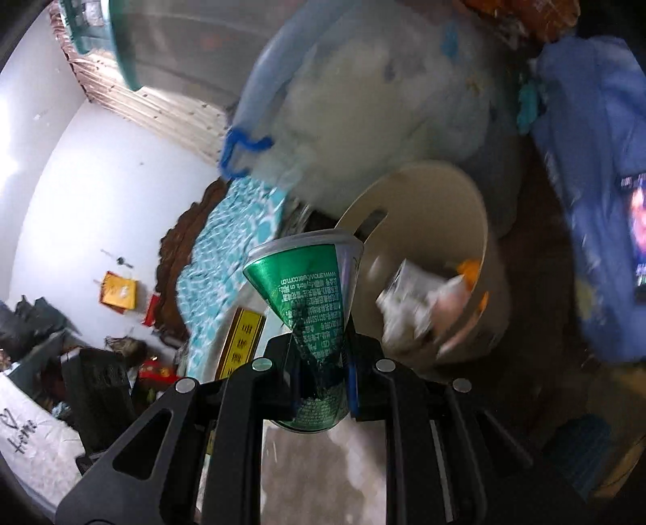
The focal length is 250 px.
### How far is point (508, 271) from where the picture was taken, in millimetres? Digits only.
280

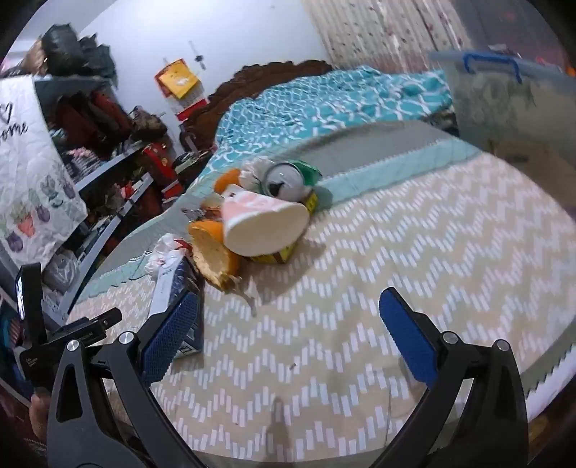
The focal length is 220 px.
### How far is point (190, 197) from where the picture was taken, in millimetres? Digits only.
666

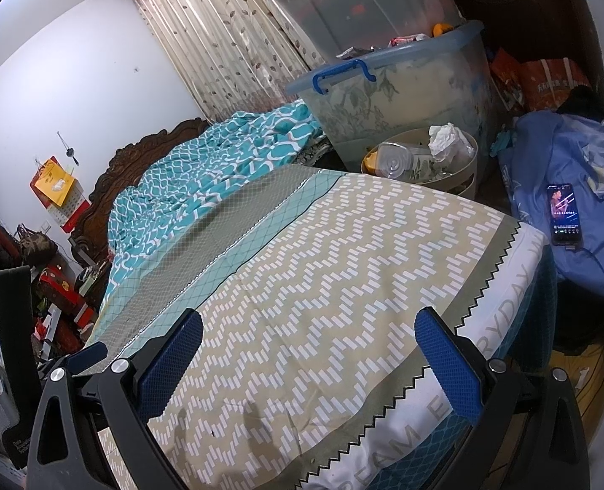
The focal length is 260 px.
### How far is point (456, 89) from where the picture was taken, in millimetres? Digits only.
358

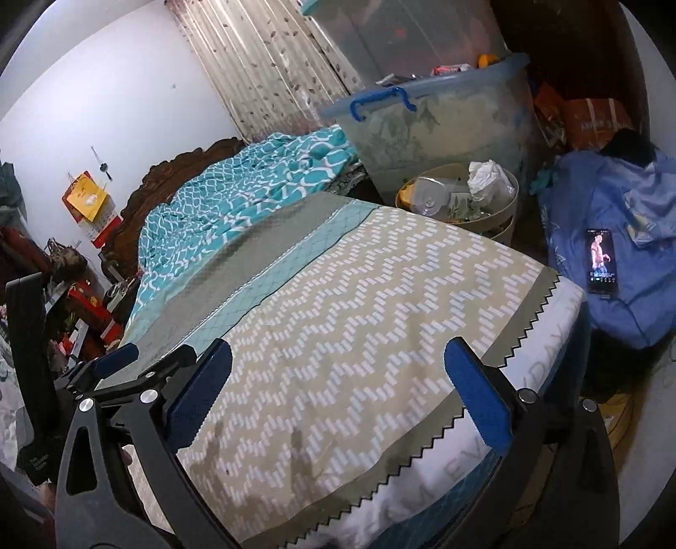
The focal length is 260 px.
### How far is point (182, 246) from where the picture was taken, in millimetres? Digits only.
1125

